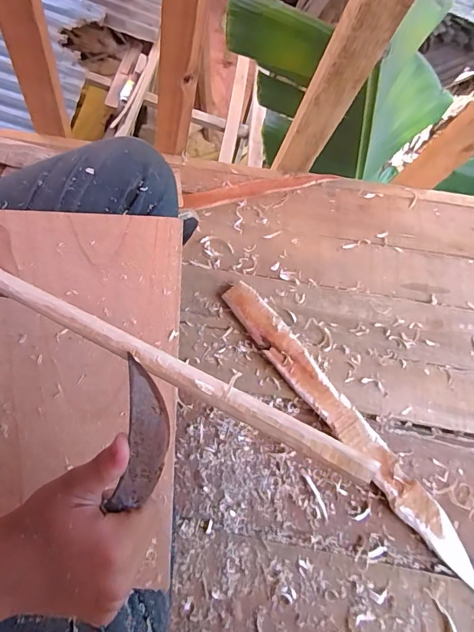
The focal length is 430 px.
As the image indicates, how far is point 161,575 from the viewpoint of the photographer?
0.37m

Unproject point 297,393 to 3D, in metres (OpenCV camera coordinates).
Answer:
(0.075, 0.105, 0.642)

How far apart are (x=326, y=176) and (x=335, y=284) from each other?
0.591 feet

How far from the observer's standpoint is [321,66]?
543 millimetres

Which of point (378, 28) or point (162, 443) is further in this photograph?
point (378, 28)

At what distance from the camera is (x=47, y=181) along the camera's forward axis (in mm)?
427

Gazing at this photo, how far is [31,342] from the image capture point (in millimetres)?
376

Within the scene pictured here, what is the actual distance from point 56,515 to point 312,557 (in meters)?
0.45

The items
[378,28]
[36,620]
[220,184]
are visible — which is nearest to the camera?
[36,620]

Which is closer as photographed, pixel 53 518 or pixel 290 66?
pixel 53 518

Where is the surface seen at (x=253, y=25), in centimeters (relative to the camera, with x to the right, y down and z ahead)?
(2.5, -58.4, 85.7)

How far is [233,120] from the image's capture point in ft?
6.50

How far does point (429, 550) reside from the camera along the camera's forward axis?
2.082ft

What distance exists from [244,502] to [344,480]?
0.458ft

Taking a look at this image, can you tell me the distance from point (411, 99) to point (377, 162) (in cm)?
16.3

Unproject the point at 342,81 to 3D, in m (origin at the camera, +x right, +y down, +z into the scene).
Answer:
(0.122, -0.291, 0.551)

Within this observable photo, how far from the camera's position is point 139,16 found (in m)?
1.81

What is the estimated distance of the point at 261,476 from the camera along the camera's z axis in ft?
2.03

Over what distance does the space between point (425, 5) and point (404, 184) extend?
0.43 metres

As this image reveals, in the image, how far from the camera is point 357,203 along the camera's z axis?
0.74 m

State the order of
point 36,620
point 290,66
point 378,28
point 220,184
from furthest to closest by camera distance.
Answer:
point 290,66 → point 220,184 → point 378,28 → point 36,620

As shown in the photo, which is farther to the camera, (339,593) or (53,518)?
(339,593)

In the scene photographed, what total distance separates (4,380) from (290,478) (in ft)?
1.34
